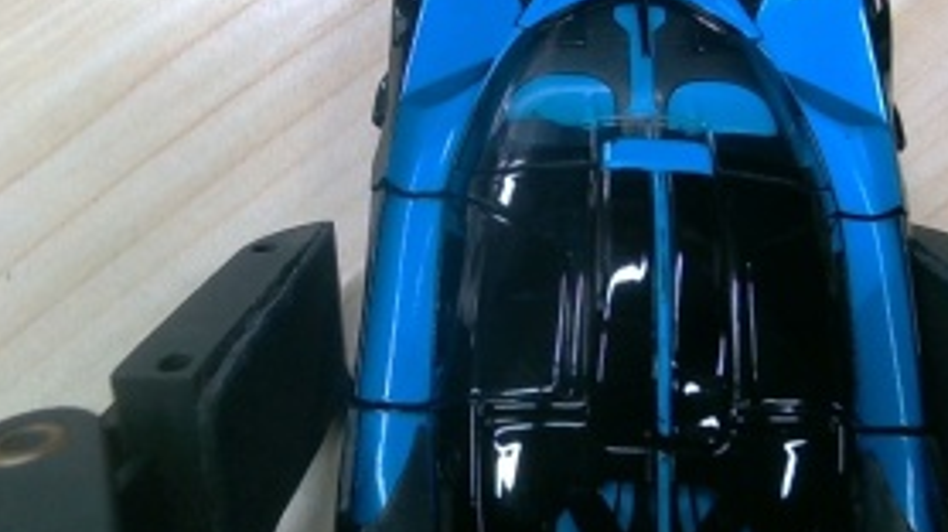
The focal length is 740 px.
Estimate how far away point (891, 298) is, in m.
0.075
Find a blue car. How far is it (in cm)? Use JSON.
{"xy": [639, 451], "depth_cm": 6.5}
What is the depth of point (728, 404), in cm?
6.6
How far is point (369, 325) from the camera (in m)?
0.073
